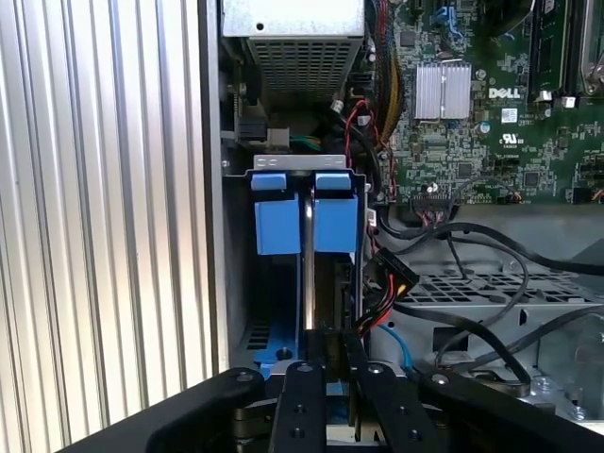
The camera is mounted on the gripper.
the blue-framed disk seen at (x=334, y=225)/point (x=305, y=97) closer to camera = the blue-framed disk seen at (x=334, y=225)
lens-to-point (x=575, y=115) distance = 31.2 cm
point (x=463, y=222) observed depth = 33.3 cm
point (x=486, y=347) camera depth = 24.9 cm
